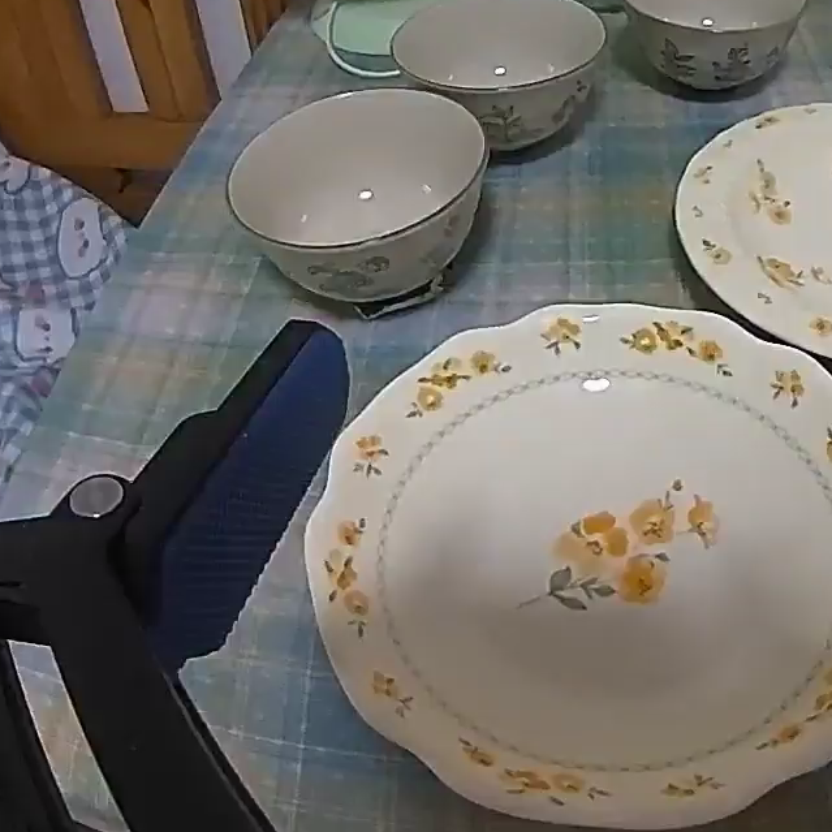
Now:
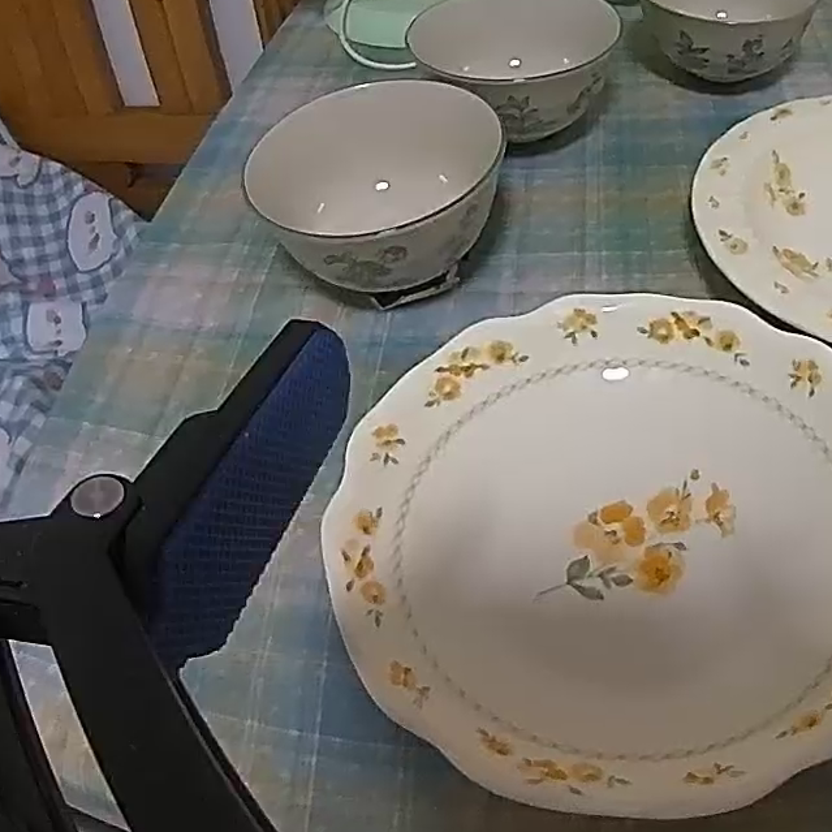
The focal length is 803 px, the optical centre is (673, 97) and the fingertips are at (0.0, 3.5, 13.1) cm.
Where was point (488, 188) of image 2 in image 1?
[472, 197]
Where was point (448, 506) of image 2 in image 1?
[431, 516]
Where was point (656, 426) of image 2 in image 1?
[637, 437]
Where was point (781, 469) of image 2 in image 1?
[764, 480]
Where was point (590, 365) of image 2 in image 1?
[572, 375]
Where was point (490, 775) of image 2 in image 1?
[472, 785]
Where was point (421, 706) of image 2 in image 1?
[403, 716]
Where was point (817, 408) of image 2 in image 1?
[800, 418]
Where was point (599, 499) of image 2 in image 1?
[582, 510]
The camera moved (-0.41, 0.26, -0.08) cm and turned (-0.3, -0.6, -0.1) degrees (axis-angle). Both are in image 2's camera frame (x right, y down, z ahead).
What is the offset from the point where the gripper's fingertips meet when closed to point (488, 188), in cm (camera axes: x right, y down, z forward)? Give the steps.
Match in image 1: (472, 197)
Lens distortion: small
With the camera's turn undone = (472, 197) rotated by (0.3, 0.6, 0.1) degrees = (481, 192)
Disparity in x = 481 - 488 = -7 px, too small to triangulate
Estimated depth ≈ 34.4 cm
Right of the camera ≈ -8.1 cm
Down from the camera ≈ 4.0 cm
From the fingertips = (right, down, depth) - fingertips = (-8.1, 4.0, 34.4) - (0.0, 3.5, 13.1) = (-8.1, 0.5, 21.3) cm
Is that point where the fingertips would close? no
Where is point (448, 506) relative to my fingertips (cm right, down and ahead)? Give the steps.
Match in image 1: (431, 516)
Lens distortion: too large to triangulate
Estimated depth ≈ 26.5 cm
Right of the camera ≈ -8.4 cm
Down from the camera ≈ 15.3 cm
From the fingertips = (right, down, depth) - fingertips = (-8.4, 15.3, 26.5) - (0.0, 3.5, 13.1) = (-8.4, 11.8, 13.4) cm
Is that point where the fingertips would close? no
